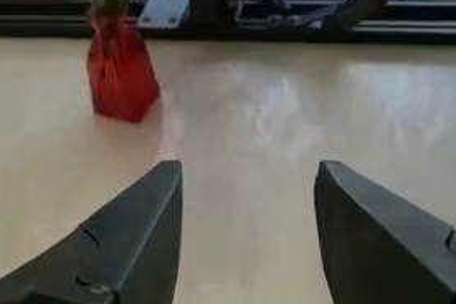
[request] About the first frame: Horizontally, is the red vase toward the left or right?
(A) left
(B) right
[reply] (A)
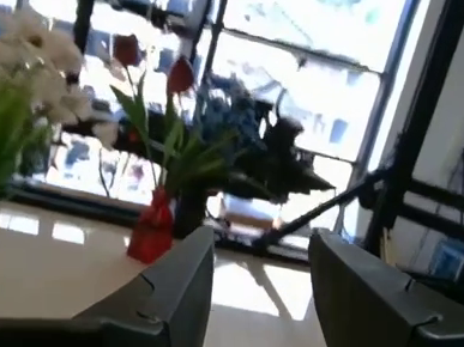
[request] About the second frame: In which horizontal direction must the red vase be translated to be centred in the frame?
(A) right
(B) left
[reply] (A)
